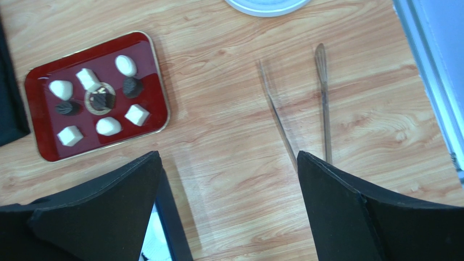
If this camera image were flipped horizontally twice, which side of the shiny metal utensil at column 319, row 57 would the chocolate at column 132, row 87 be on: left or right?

left

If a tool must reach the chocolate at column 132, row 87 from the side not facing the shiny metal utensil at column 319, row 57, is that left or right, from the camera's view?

left

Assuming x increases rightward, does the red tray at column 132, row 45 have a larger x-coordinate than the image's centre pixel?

no

